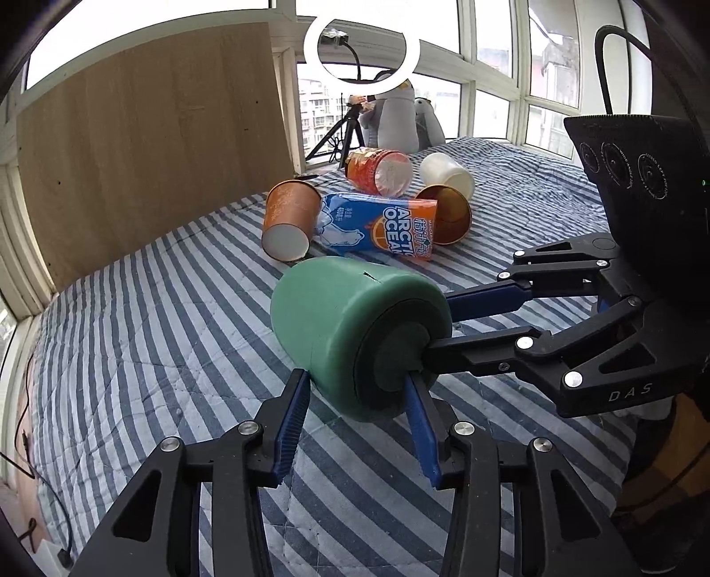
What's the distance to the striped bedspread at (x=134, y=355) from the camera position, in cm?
about 19.0 cm
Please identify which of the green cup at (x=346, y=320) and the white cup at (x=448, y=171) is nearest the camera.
the green cup
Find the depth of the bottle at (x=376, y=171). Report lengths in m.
about 0.382 m
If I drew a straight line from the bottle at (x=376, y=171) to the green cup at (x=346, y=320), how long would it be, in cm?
about 34.8 cm
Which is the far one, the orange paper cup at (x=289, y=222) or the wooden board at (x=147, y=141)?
the wooden board
